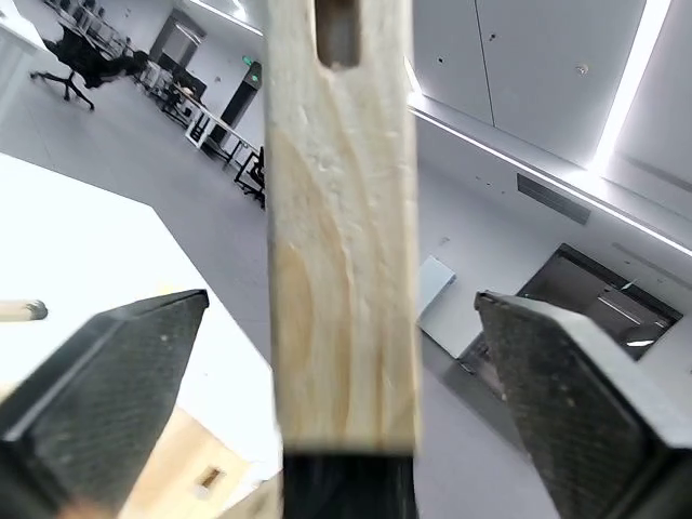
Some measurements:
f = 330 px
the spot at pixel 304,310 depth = 0.076 metres
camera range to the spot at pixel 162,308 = 0.082 metres
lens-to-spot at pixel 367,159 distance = 0.075 metres
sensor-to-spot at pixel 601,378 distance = 0.061 metres
